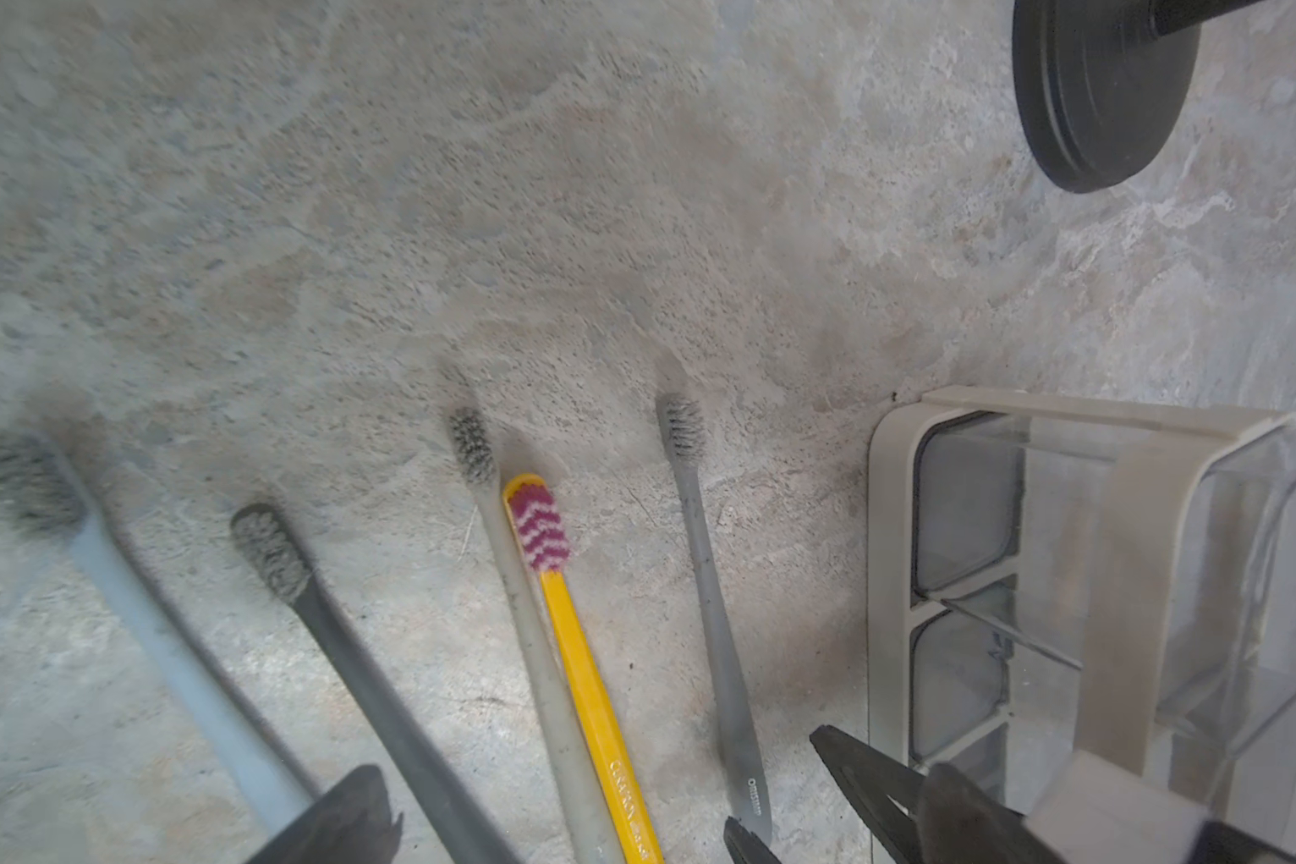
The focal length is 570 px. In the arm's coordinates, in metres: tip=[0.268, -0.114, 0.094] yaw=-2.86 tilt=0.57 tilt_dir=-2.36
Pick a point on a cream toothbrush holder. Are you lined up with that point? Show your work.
Cream toothbrush holder: pixel (1112, 553)
Going straight down, the gripper lands at: (527, 602)
Error right in the picture ≈ 0.135 m
Error up in the picture ≈ 0.015 m
Picture right, in the arm's axes = (cos(yaw), sin(yaw)) = (cos(-2.86), sin(-2.86)) = (-0.961, -0.278)
Picture up, in the arm's axes = (-sin(yaw), cos(yaw)) = (0.278, -0.961)
Move = error right * picture right + error up * picture up = 0.135 * (-0.961, -0.278) + 0.015 * (0.278, -0.961) = (-0.126, -0.052) m
Goal = tip + move = (0.268, -0.114) + (-0.126, -0.052) = (0.142, -0.166) m
Distance to move = sqrt((-0.126)^2 + (-0.052)^2) = 0.136 m
Lined up (within 0.02 m)? 0.136 >= 0.02, so no
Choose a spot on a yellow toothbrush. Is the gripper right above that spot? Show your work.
Yellow toothbrush: pixel (531, 507)
Going straight down, the gripper lands at: (527, 602)
Error right in the picture ≈ -0.001 m
Error up in the picture ≈ 0.028 m
Picture right, in the arm's axes = (cos(yaw), sin(yaw)) = (cos(-2.86), sin(-2.86)) = (-0.961, -0.278)
Picture up, in the arm's axes = (-sin(yaw), cos(yaw)) = (0.278, -0.961)
Move = error right * picture right + error up * picture up = -0.001 * (-0.961, -0.278) + 0.028 * (0.278, -0.961) = (0.009, -0.027) m
Goal = tip + move = (0.268, -0.114) + (0.009, -0.027) = (0.277, -0.141) m
Distance to move = sqrt(0.009^2 + (-0.027)^2) = 0.028 m
Lined up (within 0.02 m)? 0.028 >= 0.02, so no
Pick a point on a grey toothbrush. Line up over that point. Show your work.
Grey toothbrush: pixel (678, 411)
Going straight down, the gripper lands at: (527, 602)
Error right in the picture ≈ 0.052 m
Error up in the picture ≈ 0.046 m
Picture right, in the arm's axes = (cos(yaw), sin(yaw)) = (cos(-2.86), sin(-2.86)) = (-0.961, -0.278)
Picture up, in the arm's axes = (-sin(yaw), cos(yaw)) = (0.278, -0.961)
Move = error right * picture right + error up * picture up = 0.052 * (-0.961, -0.278) + 0.046 * (0.278, -0.961) = (-0.037, -0.059) m
Goal = tip + move = (0.268, -0.114) + (-0.037, -0.059) = (0.231, -0.173) m
Distance to move = sqrt((-0.037)^2 + (-0.059)^2) = 0.070 m
Lined up already (within 0.02 m)? 0.070 >= 0.02, so no
